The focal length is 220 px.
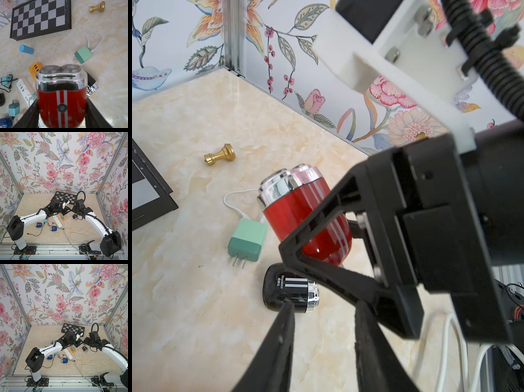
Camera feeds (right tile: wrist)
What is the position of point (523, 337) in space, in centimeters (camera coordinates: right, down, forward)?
(27.6, 18.6, 31.6)

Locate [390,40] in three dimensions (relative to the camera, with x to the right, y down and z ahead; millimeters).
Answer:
(25, -58, 87)

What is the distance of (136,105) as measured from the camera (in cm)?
40.4

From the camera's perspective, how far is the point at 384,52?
0.292 feet

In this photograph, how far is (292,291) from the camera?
0.271 m

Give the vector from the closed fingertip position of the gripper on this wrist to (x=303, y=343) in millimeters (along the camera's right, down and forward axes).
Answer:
(-30, 120, 177)

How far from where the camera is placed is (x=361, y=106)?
1.805ft

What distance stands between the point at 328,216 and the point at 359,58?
0.066m

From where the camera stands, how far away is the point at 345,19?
0.308 ft

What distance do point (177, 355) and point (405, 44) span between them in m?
0.320

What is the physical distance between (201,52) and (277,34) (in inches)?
7.40

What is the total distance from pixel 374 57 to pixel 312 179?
0.233 feet

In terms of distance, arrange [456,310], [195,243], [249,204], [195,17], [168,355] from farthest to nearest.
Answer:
[195,17], [249,204], [195,243], [168,355], [456,310]

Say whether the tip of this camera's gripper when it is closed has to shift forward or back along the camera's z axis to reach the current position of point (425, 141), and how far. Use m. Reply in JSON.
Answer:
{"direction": "back", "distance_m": 0.028}

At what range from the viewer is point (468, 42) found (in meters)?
0.079

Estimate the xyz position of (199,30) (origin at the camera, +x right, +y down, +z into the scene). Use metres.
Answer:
(-0.295, -0.354, 0.493)

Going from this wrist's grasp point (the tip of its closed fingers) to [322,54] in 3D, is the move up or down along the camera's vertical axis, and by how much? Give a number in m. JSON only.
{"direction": "up", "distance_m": 0.112}

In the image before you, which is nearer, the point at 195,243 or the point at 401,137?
the point at 195,243

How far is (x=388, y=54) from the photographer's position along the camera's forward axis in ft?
0.295

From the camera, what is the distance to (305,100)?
0.606 meters

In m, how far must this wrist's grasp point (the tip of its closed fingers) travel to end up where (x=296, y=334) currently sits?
0.215

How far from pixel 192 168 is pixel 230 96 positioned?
0.219 metres

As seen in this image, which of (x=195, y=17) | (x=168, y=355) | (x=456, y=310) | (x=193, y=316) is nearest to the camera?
(x=456, y=310)

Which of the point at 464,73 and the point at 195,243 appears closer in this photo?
the point at 464,73

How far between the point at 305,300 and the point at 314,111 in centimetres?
48.5

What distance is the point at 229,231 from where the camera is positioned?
12.74 inches

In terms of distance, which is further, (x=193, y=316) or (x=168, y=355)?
(x=193, y=316)
